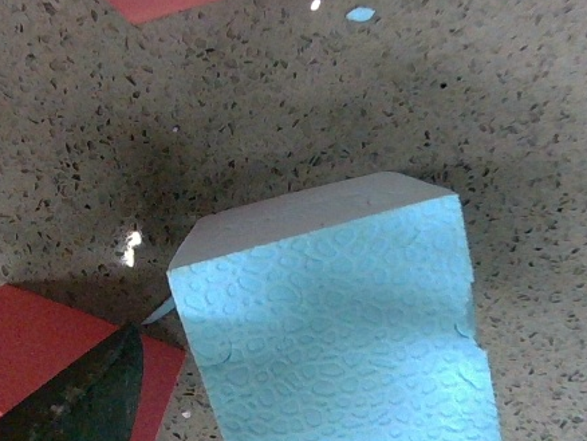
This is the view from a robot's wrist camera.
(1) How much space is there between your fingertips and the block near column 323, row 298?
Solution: 0.012 meters
